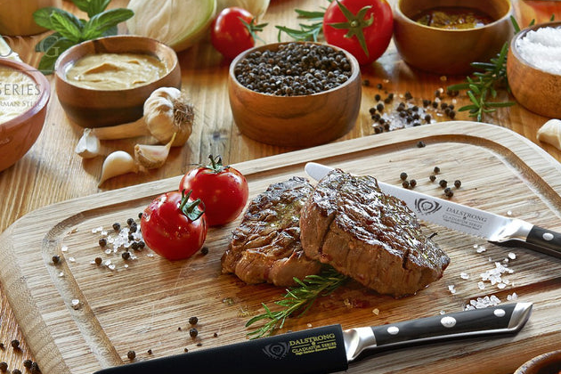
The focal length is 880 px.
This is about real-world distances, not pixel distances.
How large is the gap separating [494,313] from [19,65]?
4.53 feet

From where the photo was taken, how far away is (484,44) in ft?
8.18

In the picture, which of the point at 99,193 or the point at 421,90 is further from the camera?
the point at 421,90

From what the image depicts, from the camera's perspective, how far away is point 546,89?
2299 millimetres

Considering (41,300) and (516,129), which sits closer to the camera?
(41,300)

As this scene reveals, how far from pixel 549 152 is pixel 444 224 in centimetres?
51

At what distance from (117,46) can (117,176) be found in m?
0.42

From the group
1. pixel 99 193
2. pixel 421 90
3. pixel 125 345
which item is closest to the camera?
pixel 125 345

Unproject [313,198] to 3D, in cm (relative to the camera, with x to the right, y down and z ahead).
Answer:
(6, 2, 173)

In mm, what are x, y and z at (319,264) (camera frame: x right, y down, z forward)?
(78, 157, 1774)

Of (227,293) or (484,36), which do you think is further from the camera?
(484,36)

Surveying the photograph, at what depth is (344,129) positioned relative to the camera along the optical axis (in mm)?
2346

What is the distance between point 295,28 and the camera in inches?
115

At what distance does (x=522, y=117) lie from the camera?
2.39m

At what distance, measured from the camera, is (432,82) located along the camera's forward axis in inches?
102

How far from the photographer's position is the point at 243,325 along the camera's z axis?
172 cm

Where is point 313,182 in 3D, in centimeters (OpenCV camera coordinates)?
(8, -1, 211)

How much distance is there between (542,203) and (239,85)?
814mm

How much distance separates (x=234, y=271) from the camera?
1824 millimetres

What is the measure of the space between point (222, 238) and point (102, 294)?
1.00ft

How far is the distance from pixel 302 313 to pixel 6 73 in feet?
3.60

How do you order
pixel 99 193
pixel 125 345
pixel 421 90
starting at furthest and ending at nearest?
pixel 421 90
pixel 99 193
pixel 125 345

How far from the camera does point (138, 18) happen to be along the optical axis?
2.72 m
